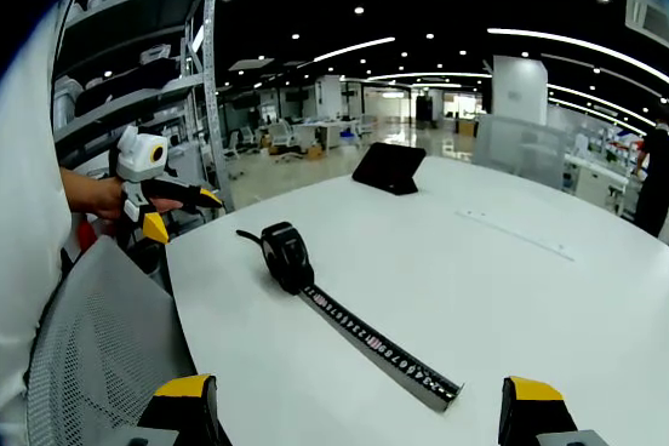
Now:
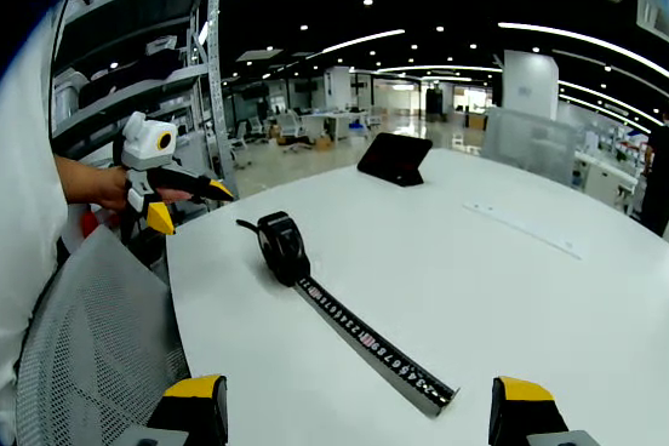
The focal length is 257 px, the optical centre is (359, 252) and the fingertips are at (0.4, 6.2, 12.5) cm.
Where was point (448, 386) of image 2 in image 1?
[453, 382]
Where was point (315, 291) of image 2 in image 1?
[320, 298]
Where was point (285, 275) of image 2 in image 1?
[290, 284]
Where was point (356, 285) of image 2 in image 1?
[359, 290]
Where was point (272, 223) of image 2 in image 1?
[276, 233]
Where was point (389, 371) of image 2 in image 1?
[397, 371]
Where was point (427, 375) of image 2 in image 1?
[433, 373]
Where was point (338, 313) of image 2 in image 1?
[345, 319]
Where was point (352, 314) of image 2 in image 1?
[358, 319]
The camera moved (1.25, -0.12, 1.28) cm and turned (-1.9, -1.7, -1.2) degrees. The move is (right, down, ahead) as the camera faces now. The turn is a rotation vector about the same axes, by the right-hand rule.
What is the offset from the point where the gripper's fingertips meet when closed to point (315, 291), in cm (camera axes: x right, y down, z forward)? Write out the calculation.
In image 1: (320, 298)
Lens distortion: small
With the camera's turn undone = (320, 298) rotated by (1.9, 1.7, 1.2) degrees = (327, 288)
Disparity in x = 327 - 315 = 12 px
Pixels from centre = 327 - 359 = -32 px
Depth = (focal length * move right - pixels from centre * move ahead) / disparity = (257 * 1.25 - (-32) * 1.28) / 12 = (321.25 - (-40.96)) / 12 = 362.21 / 12 = 30.2 cm
Right of the camera ~ -5.3 cm
Down from the camera ~ 4.7 cm
From the fingertips = (right, down, depth) - fingertips = (-5.3, 4.7, 30.2) - (0.4, 6.2, 12.5) = (-5.7, -1.5, 17.7) cm
Between the fingers? no
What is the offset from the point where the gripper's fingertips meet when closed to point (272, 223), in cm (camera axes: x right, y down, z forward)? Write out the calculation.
In image 1: (276, 233)
Lens distortion: small
With the camera's turn undone = (276, 233) rotated by (1.9, 1.7, 1.2) degrees = (285, 223)
Disparity in x = 285 - 272 = 13 px
Pixels from centre = 285 - 359 = -74 px
Depth = (focal length * move right - pixels from centre * move ahead) / disparity = (257 * 1.25 - (-74) * 1.28) / 13 = (321.25 - (-94.72)) / 13 = 415.97 / 13 = 32.0 cm
Right of the camera ~ -11.4 cm
Down from the camera ~ -3.7 cm
From the fingertips = (right, down, depth) - fingertips = (-11.4, -3.7, 32.0) - (0.4, 6.2, 12.5) = (-11.8, -9.9, 19.5) cm
Between the fingers? no
